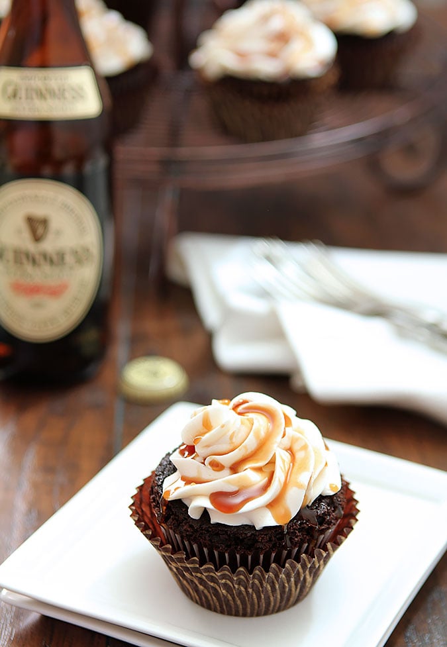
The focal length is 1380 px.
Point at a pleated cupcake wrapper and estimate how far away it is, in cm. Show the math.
Pixel: (242, 579)
Edge pixels: (142, 533), (317, 577)
Apparent size = √((317 - 142)² + (577 - 533)²) = 180 px
Actual size ≈ 6.1 cm
Distance from the camera = focal length × actual size / apparent size = 1380 × 6.1 / 180 = 46.8 cm
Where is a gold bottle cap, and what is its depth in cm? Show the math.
Pixel: (152, 379)
Edge pixels: (120, 381), (187, 377)
Apparent size = √((187 - 120)² + (381 - 377)²) = 67 px
Actual size ≈ 3.2 cm
Distance from the camera = focal length × actual size / apparent size = 1380 × 3.2 / 67 = 65.9 cm
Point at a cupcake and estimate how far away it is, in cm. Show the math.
Pixel: (246, 506)
Edge pixels: (224, 613), (267, 397)
Apparent size = √((267 - 224)² + (613 - 397)²) = 220 px
Actual size ≈ 7.4 cm
Distance from the camera = focal length × actual size / apparent size = 1380 × 7.4 / 220 = 46.4 cm
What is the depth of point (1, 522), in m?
0.536
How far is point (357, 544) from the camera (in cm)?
50.1
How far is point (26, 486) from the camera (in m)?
0.563
